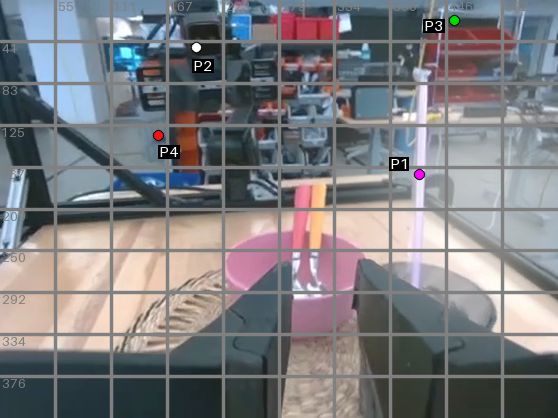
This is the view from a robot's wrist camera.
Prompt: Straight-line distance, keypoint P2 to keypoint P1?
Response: 0.34 m

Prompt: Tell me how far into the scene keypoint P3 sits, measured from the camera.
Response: 4.49 m

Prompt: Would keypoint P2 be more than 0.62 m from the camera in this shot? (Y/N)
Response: N

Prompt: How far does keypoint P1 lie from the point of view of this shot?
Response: 0.30 m

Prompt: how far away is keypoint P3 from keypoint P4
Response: 3.88 m

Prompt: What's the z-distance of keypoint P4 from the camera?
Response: 2.74 m

